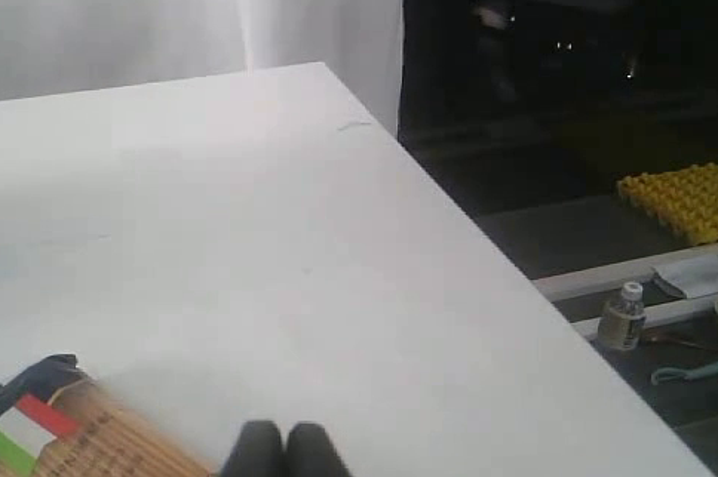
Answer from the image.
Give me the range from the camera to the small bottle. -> 1021 millimetres
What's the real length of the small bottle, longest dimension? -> 98 millimetres
